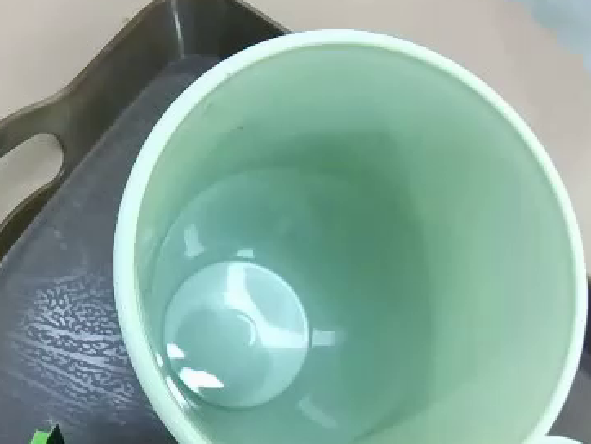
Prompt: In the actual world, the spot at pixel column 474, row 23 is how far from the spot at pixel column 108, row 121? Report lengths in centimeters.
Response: About 21.8 cm, straight-line.

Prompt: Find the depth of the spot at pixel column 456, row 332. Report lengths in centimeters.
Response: Around 14.1 cm.

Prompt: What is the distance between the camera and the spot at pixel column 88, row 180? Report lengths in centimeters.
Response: 24.9 cm, roughly.

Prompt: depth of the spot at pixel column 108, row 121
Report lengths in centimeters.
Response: It's 25.7 cm away.

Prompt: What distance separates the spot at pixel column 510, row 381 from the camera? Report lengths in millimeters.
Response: It's 115 mm away.

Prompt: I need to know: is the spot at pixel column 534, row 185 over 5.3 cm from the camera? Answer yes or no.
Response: Yes

